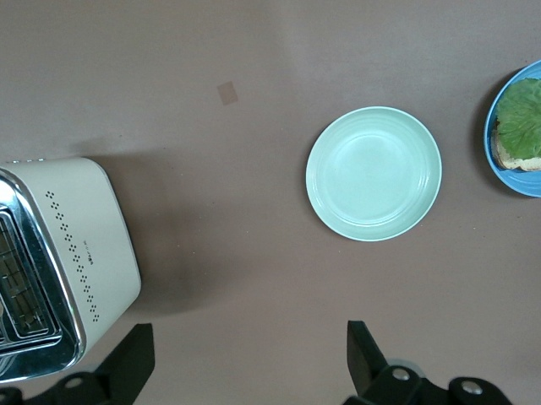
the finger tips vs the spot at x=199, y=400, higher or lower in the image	higher
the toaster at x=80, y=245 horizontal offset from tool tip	22.3 cm to the left
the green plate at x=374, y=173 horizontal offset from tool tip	16.3 cm to the right
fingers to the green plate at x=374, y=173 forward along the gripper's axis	34.1 cm
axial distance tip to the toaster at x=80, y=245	23.0 cm
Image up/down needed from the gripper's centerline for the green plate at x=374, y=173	up
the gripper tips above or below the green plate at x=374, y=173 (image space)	below
